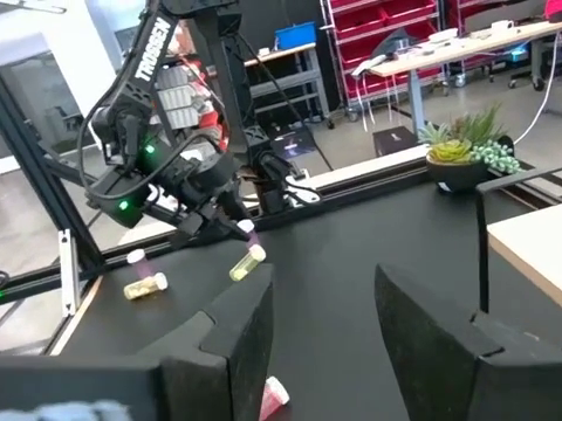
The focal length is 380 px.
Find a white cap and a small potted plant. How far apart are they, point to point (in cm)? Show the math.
White cap: at (136, 256), depth ≈ 60.1 cm
Small potted plant: at (468, 145), depth ≈ 59.8 cm
Difference in the image plane ≈ 55.7 cm
Depth difference = 60.1 − 59.8 = 0.3 cm
Distance = √(difference in the image plane² + depth difference²) = √(55.7² + 0.3²) = 55.7 cm
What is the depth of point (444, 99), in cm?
422.0
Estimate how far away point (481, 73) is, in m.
4.58
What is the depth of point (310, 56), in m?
4.19
